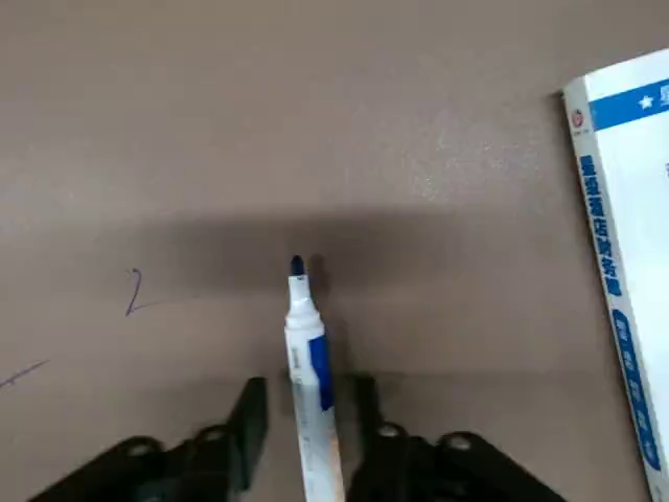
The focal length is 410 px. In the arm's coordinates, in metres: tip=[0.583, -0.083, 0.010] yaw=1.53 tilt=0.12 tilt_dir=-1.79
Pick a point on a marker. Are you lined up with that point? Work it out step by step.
Marker: pixel (307, 340)
Going straight down, the gripper lands at: (313, 394)
Gap right in the picture ≈ 0.000 m
Gap up in the picture ≈ 0.025 m
Picture right, in the arm's axes = (cos(yaw), sin(yaw)) = (cos(1.53), sin(1.53)) = (0.041, 0.999)
Picture up, in the arm's axes = (-sin(yaw), cos(yaw)) = (-0.999, 0.041)
Move = gap right * picture right + gap up * picture up = 0.000 * (0.041, 0.999) + 0.025 * (-0.999, 0.041) = (-0.025, 0.001) m
Target = tip + move = (0.583, -0.083) + (-0.025, 0.001) = (0.558, -0.082) m
Distance to move = sqrt((-0.025)^2 + 0.001^2) = 0.025 m
Lined up (within 0.02 m)? 0.025 >= 0.02, so no
